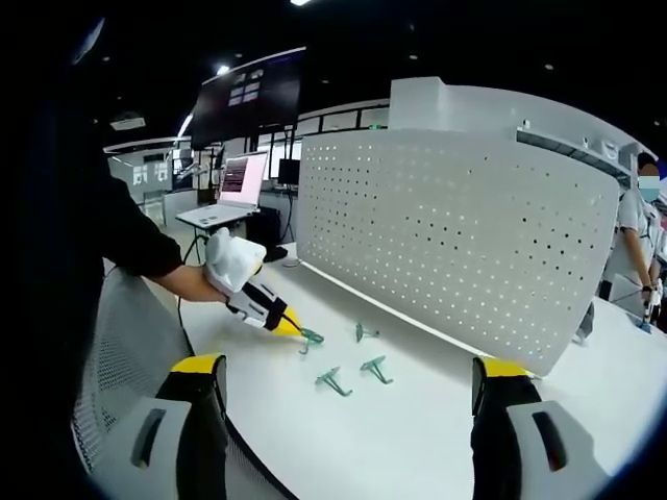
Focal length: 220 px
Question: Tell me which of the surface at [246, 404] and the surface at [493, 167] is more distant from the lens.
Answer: The surface at [493, 167].

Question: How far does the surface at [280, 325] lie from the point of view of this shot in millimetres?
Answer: 316 millimeters.

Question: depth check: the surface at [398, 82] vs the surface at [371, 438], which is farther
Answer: The surface at [398, 82].

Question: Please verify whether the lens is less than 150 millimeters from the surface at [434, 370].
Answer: No.

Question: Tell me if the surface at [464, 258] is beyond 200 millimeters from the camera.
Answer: Yes.

